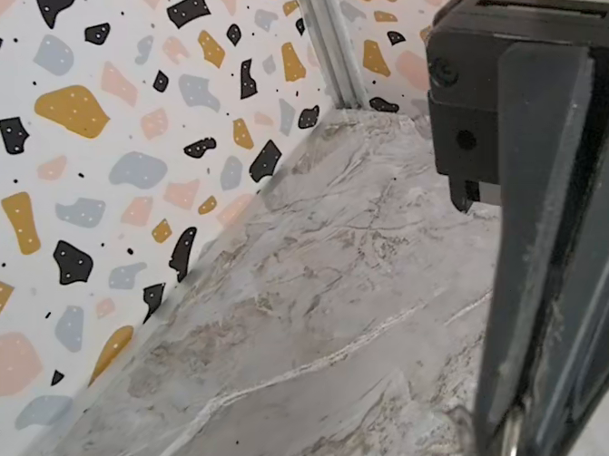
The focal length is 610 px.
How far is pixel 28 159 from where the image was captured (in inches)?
23.62

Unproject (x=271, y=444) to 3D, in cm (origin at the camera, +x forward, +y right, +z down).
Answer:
(51.7, -1.8, 15.7)

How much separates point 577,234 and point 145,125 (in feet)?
2.03

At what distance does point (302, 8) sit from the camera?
0.83 m

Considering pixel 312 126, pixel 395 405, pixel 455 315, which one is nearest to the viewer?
pixel 395 405

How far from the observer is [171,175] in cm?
70.9

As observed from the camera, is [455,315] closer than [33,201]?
Yes

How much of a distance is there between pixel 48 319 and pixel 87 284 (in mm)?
41

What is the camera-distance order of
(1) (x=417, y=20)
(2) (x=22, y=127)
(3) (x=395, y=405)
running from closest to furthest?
1. (3) (x=395, y=405)
2. (2) (x=22, y=127)
3. (1) (x=417, y=20)

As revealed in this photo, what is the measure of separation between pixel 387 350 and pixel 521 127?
1.437 ft

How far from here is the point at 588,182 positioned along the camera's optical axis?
4.54 inches

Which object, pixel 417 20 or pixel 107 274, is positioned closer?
pixel 107 274

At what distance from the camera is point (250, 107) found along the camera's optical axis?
0.79 m

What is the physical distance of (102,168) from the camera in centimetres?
65.2

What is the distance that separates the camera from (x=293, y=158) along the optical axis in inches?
31.78

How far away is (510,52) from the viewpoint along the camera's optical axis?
127 mm

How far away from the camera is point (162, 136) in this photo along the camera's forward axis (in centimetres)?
69.6

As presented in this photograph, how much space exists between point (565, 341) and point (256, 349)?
51.7cm

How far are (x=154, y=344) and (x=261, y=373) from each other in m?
0.12

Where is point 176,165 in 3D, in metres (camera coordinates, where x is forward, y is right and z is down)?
(0.712, -0.123, -0.063)

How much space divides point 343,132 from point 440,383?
400 millimetres

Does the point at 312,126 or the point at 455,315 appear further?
the point at 312,126

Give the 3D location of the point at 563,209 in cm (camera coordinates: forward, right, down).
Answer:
(10.6, 4.8, -0.3)
